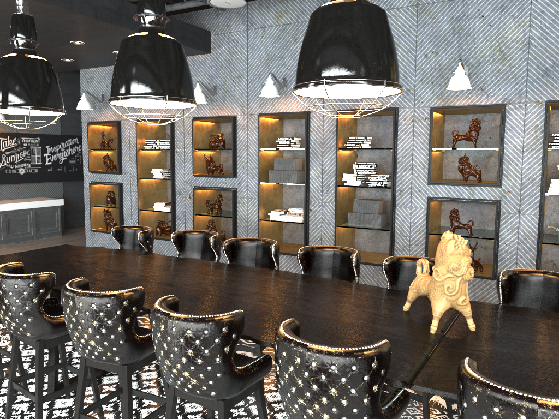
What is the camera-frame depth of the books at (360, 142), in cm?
589.2
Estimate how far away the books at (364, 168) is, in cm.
587.8
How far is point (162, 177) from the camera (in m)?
7.448
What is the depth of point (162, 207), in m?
7.510
